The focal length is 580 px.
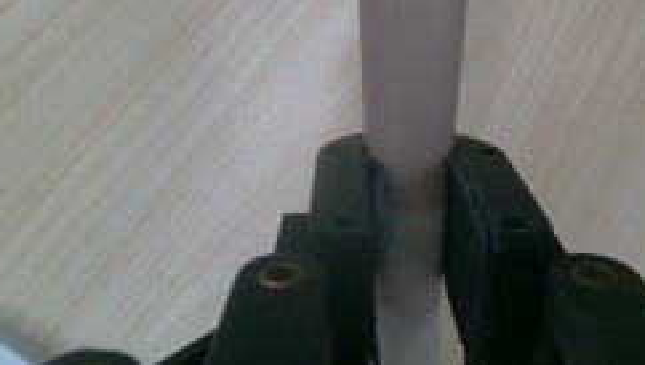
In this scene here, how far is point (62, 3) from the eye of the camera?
0.183 metres

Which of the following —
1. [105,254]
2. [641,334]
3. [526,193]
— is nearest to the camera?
[641,334]

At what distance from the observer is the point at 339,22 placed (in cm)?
18.2

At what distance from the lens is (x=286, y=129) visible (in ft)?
0.577

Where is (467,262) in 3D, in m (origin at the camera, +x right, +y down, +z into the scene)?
(0.022, 0.012, 0.085)

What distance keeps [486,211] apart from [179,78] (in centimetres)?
12.4

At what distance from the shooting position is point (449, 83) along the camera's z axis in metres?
0.086

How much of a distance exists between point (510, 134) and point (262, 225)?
0.264 ft

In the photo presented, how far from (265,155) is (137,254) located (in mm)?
46

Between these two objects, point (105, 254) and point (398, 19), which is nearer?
point (398, 19)

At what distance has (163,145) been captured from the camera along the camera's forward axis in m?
0.175

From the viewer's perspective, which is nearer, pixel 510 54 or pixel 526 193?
pixel 526 193

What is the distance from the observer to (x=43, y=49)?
18.0 centimetres

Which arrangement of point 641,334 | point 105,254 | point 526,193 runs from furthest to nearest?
1. point 105,254
2. point 526,193
3. point 641,334

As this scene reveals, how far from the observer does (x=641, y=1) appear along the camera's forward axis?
0.604 ft

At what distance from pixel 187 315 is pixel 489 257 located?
0.111 meters

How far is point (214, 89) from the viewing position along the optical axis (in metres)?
0.178

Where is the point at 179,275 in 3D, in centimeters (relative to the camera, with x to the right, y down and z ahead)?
(-4.0, 2.6, 16.8)

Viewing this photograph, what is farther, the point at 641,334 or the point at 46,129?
the point at 46,129

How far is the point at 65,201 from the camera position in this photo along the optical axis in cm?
17.2

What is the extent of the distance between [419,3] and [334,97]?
0.339 feet

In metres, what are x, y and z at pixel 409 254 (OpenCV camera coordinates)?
(0.015, 0.013, 0.102)
